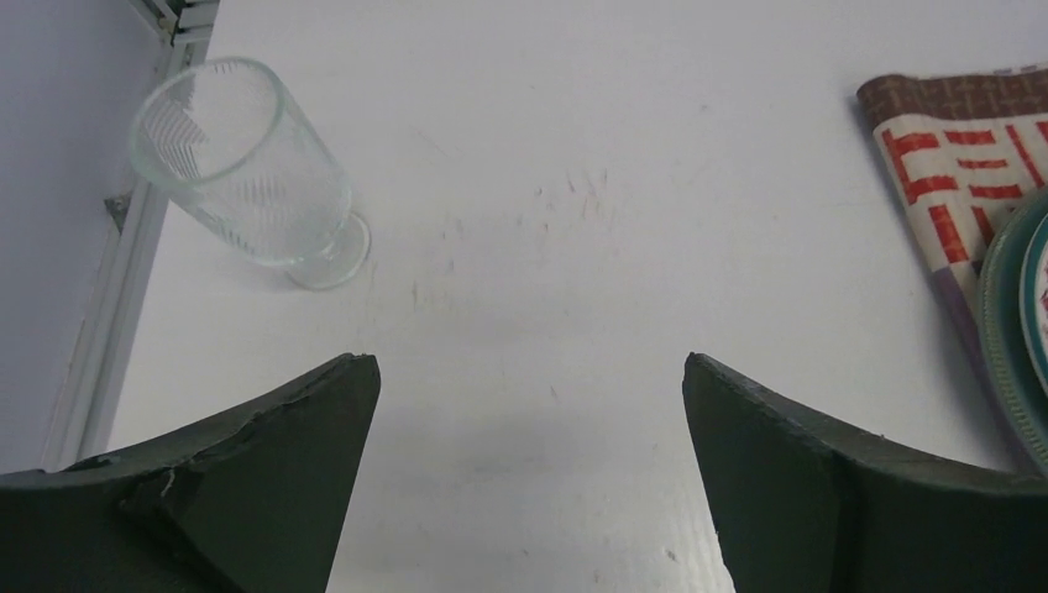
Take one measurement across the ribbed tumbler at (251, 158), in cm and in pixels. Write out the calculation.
Actual span ≈ 6.5 cm
Endpoints: (201, 222), (296, 103)
Span in the image = sqrt((296 - 201)^2 + (222 - 103)^2) = 152 px
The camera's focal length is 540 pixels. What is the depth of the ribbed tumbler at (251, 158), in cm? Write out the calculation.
Depth = focal length * actual span / span in the image = 540 * 6.5 / 152 = 23.1 cm
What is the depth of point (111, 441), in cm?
28.9
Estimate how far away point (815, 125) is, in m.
0.32
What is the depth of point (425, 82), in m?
0.36
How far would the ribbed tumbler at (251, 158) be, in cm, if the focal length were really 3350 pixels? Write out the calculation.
Depth = focal length * actual span / span in the image = 3350 * 6.5 / 152 = 143.3 cm
